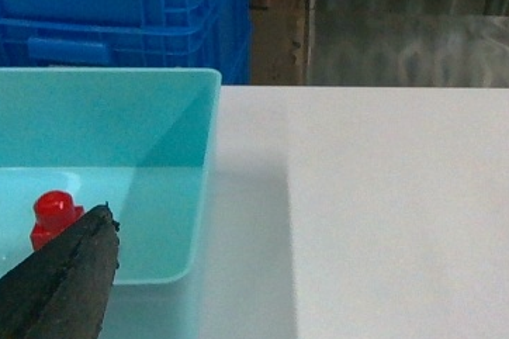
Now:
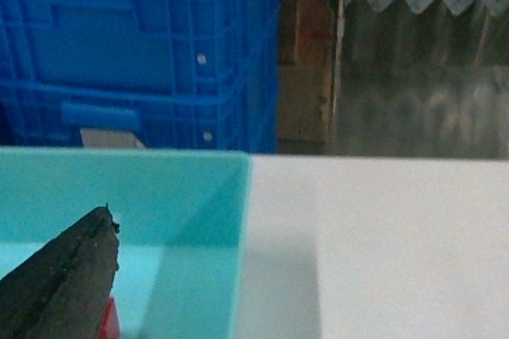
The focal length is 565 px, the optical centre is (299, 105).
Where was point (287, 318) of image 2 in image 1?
[258, 230]
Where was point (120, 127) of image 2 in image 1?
[89, 61]
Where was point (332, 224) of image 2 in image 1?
[303, 146]
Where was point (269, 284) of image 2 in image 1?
[240, 200]
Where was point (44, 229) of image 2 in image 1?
[12, 155]
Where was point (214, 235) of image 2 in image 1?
[185, 155]
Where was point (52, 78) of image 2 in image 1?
[17, 12]
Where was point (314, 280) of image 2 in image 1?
[285, 196]
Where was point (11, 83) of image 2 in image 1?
out of view
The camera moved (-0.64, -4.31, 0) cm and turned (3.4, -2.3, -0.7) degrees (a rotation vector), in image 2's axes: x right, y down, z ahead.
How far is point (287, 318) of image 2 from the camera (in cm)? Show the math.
Same point in image 1: (258, 230)
Lens distortion: small
Corrected for the turn = (258, 230) rotated by (-3.4, 2.3, 0.7) degrees = (279, 265)
Shift in y = 265 - 318 = -53 px
Pixels from centre = 265 - 105 = 160 px
Depth = (focal length · move down - pixels from centre · move ahead) / shift = (565 · (-4.31) - 160 · 0) / (-53) = (-2435.15 - 0) / (-53) = -2435.15 / (-53) = 45.9 cm
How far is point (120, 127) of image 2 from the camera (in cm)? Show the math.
Same point in image 1: (89, 61)
Lens distortion: small
Corrected for the turn = (89, 61) rotated by (-3.4, 2.3, 0.7) degrees = (115, 93)
Shift in y = 93 - 127 = -34 px
Pixels from centre = 93 - 105 = -12 px
Depth = (focal length · move down - pixels from centre · move ahead) / shift = (565 · (-4.31) - (-12) · 0) / (-34) = (-2435.15 - 0) / (-34) = -2435.15 / (-34) = 71.6 cm
